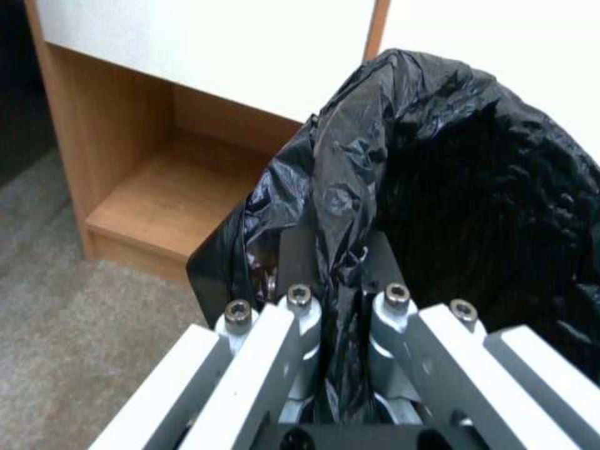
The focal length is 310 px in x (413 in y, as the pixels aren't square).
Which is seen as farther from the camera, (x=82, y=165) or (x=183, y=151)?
(x=183, y=151)

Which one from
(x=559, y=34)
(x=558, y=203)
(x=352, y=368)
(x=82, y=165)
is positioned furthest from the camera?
(x=82, y=165)

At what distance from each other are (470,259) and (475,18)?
0.194m

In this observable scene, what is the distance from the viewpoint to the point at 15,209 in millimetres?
553

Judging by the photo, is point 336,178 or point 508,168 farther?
point 508,168

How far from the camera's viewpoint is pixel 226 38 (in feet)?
1.048

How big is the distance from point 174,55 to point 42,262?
1.231ft

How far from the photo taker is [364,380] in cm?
9.7

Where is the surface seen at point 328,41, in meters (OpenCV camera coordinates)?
(0.029, -0.139, 0.307)

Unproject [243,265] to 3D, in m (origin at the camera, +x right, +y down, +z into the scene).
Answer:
(-0.024, 0.013, 0.130)

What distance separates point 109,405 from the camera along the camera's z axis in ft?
1.280

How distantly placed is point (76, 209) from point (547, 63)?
2.043 ft

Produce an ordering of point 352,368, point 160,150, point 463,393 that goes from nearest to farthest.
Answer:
point 463,393 < point 352,368 < point 160,150

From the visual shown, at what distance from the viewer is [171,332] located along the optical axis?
1.538 ft

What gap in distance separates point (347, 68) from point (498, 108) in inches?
7.04

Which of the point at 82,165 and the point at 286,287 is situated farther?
the point at 82,165

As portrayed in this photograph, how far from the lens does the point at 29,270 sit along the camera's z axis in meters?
0.483

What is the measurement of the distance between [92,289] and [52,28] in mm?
288

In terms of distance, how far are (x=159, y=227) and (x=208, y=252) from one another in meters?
0.404

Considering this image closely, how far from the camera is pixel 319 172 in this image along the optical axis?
0.114 m

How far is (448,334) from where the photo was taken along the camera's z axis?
0.074 meters

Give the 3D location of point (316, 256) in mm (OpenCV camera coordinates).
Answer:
(6, 8, 106)

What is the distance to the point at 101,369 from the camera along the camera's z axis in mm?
416
